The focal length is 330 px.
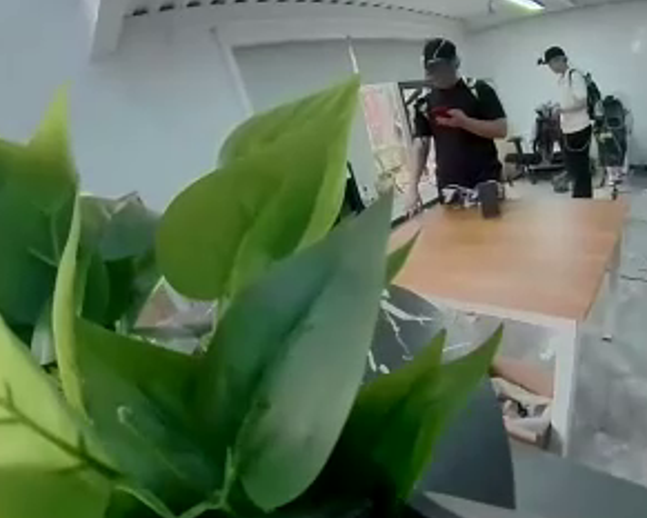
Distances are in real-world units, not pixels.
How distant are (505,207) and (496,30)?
4.952 meters

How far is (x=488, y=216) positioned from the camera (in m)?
1.427

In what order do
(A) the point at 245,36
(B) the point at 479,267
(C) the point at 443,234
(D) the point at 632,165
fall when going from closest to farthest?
(B) the point at 479,267, (C) the point at 443,234, (A) the point at 245,36, (D) the point at 632,165

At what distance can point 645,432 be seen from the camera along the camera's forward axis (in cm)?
82.4

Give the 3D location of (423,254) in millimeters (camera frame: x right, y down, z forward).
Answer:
(386, -25, 1276)

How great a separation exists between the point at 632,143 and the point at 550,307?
5384 mm

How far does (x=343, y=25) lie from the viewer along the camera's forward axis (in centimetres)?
406.0

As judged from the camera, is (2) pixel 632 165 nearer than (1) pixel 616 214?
No

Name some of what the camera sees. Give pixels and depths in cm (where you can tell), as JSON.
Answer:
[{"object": "plant", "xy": [172, 345]}, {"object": "wooden table", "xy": [530, 256], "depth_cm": 97.4}]

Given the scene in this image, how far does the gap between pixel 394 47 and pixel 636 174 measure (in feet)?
13.495

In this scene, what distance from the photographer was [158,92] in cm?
288.1

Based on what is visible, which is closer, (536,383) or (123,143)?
(536,383)

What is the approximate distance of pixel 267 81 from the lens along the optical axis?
360.3 centimetres

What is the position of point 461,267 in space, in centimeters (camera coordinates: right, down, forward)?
(45.9, 1.9, 106.8)

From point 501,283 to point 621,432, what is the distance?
35.23 inches

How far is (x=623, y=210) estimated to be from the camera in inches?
41.50

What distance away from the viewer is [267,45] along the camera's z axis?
3.586 metres

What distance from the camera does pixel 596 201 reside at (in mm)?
1214
